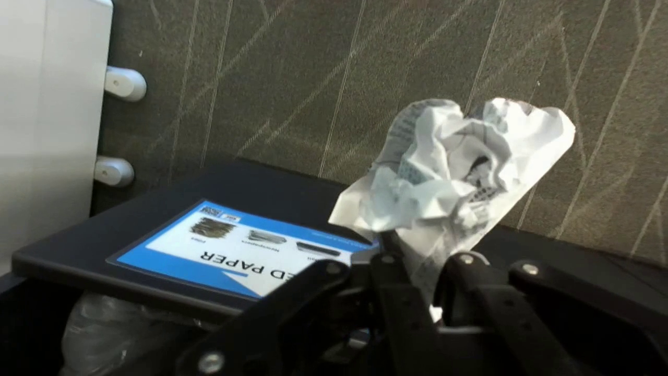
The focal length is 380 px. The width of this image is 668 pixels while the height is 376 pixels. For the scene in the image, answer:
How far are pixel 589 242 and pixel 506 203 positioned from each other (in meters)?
1.04

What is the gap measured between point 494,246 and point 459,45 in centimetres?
47.4

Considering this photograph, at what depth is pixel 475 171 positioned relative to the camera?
13.5cm

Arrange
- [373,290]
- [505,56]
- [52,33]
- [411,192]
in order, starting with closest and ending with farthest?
1. [373,290]
2. [411,192]
3. [52,33]
4. [505,56]

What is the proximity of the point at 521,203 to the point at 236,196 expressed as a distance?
2.349 feet

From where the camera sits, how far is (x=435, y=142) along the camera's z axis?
0.14 metres

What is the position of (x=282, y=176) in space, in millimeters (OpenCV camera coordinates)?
(-120, -31, 855)

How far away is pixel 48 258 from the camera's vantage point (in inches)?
13.01

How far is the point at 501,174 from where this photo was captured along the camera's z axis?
130 mm

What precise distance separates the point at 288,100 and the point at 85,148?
0.50 meters

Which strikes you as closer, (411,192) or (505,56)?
(411,192)

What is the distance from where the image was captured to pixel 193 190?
0.60 meters

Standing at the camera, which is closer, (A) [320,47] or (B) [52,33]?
(B) [52,33]

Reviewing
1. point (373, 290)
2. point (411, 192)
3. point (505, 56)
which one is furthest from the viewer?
point (505, 56)

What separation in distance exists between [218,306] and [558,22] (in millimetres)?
947

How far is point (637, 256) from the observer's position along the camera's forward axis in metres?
0.98

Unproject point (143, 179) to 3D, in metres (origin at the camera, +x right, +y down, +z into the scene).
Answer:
(-0.507, -0.028, 1.011)

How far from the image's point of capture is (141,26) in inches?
36.56

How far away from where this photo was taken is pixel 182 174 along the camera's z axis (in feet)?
3.29

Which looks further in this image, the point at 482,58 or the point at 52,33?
the point at 482,58

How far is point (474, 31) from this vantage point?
2.910 ft

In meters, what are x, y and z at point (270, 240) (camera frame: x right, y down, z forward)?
(-0.084, 0.064, 0.489)

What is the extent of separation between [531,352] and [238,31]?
0.98 m
